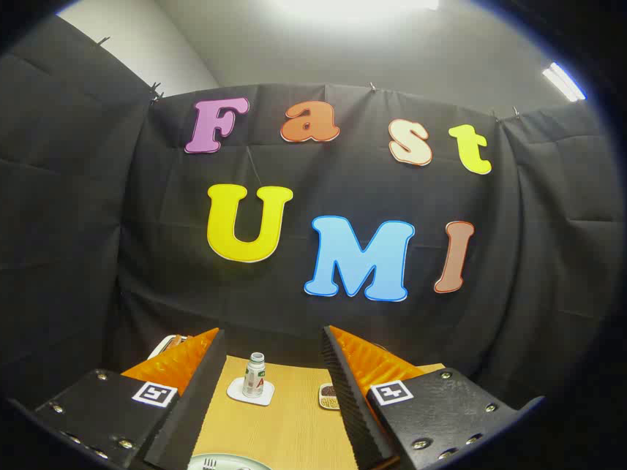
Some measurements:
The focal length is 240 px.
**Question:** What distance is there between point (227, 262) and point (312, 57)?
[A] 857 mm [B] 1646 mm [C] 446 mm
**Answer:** [B]

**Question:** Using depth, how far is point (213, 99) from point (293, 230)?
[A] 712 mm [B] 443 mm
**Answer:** [A]

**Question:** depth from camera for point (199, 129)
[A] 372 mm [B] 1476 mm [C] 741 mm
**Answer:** [C]

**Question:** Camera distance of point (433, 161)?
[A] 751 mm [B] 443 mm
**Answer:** [A]

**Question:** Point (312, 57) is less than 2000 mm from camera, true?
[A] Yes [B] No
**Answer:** [A]

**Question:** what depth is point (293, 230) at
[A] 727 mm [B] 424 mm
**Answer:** [A]

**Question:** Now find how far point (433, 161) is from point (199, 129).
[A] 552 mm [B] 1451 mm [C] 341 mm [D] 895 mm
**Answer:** [D]

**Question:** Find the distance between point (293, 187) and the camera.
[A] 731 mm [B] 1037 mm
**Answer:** [A]

